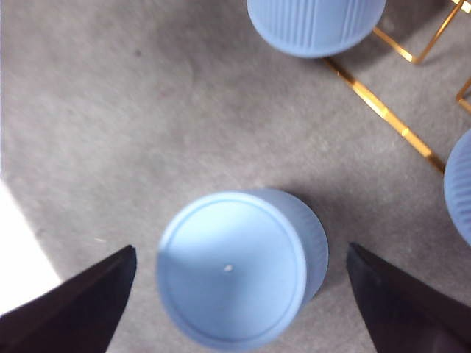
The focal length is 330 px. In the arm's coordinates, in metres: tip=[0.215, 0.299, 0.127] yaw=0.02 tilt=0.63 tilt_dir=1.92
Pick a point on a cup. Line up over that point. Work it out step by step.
Cup: at (305, 29)
Going straight down, the gripper lands at: (243, 255)
Gap right in the picture ≈ 0.025 m
Gap up in the picture ≈ 0.117 m
Picture right, in the arm's axes = (cos(yaw), sin(yaw)) = (cos(0.02), sin(0.02)) = (1.000, 0.020)
Picture up, in the arm's axes = (-sin(yaw), cos(yaw)) = (-0.020, 1.000)
Move = gap right × picture right + gap up × picture up = 0.025 × (1.000, 0.020) + 0.117 × (-0.020, 1.000) = (0.023, 0.118) m
Target = tip + move = (0.215, 0.299) + (0.023, 0.118) = (0.238, 0.417) m
Length of the move = √(0.023² + 0.118²) = 0.120 m
Lined up to begin with (within 0.02 m)? 0.120 ≥ 0.02, so no
